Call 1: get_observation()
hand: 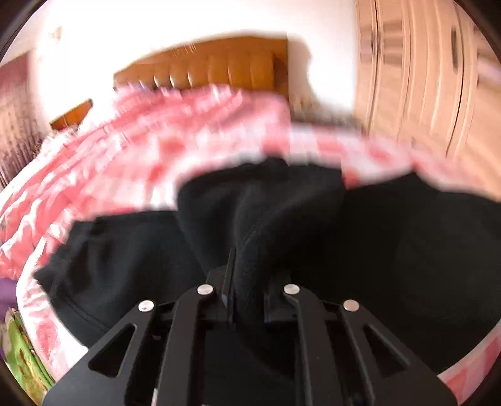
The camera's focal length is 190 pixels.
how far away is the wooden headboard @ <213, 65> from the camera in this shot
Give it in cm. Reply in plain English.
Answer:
The distance from the camera to the wooden headboard @ <213, 65> is 124.9cm.
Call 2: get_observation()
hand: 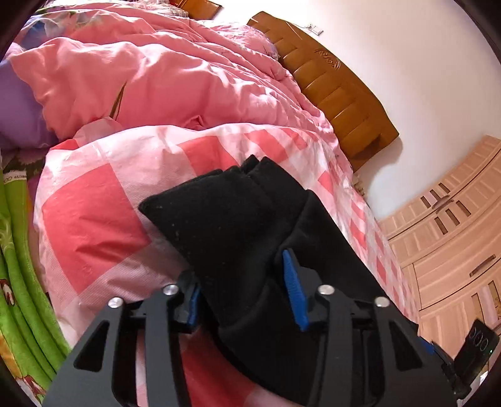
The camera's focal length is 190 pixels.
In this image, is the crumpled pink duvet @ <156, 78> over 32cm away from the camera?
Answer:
no
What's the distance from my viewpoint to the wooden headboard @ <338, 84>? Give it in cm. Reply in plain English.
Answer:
The camera sees the wooden headboard @ <338, 84> at a depth of 125.8cm.
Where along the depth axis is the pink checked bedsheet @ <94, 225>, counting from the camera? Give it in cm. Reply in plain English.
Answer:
Looking through the camera, the pink checked bedsheet @ <94, 225> is about 7.8cm away.
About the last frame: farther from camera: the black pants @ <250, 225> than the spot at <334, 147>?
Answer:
no
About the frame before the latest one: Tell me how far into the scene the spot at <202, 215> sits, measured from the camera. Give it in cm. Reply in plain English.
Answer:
The spot at <202, 215> has a depth from the camera of 17.2cm.
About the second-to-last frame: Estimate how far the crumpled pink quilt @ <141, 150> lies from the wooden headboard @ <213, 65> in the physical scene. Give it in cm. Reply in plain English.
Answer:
The wooden headboard @ <213, 65> and the crumpled pink quilt @ <141, 150> sit about 135.0cm from each other.
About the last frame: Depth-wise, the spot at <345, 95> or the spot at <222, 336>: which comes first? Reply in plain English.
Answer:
Between the spot at <222, 336> and the spot at <345, 95>, the nearer to the camera turns out to be the spot at <222, 336>.
